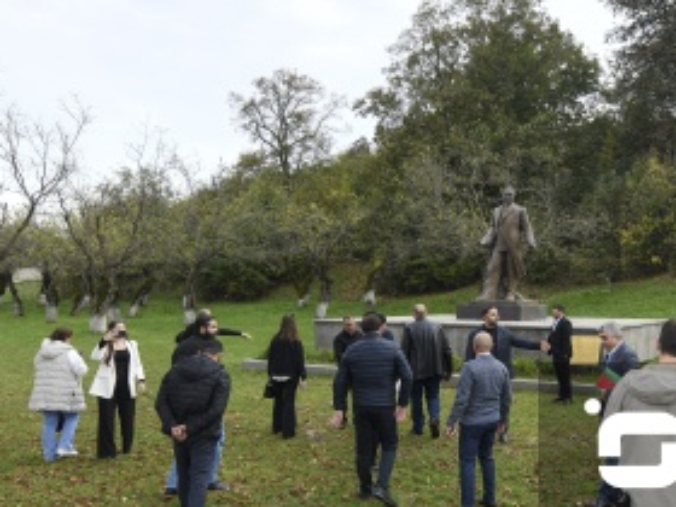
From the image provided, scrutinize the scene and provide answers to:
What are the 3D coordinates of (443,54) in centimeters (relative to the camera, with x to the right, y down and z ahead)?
(574, -1069, 3921)

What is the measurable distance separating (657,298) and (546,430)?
18.3m

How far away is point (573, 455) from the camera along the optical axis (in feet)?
28.1

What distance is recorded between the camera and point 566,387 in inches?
457

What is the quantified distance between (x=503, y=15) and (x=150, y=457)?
33932 millimetres

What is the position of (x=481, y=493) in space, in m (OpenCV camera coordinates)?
(1.47, 2.46, 7.30)

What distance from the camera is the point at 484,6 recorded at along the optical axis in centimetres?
3860

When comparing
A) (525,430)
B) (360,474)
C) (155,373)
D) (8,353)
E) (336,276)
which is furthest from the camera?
(336,276)

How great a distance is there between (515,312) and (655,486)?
38.9 ft

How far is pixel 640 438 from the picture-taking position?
3.47 m

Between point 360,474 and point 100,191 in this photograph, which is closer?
point 360,474

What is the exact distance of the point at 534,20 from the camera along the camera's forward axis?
37.7 metres

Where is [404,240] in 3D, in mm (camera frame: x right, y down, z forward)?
(3252, -632, 34719)

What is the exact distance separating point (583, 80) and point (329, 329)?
1048 inches

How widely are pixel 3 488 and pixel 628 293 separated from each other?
24191mm

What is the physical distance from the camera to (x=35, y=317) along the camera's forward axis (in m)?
40.8

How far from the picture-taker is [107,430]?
31.4ft

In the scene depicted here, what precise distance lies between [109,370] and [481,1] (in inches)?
1353

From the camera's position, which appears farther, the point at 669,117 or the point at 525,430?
the point at 669,117

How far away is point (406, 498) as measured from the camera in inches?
286

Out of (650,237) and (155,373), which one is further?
(650,237)

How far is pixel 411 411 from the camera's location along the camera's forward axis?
1045 centimetres

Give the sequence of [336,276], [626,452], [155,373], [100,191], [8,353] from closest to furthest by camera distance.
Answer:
[626,452], [155,373], [8,353], [100,191], [336,276]
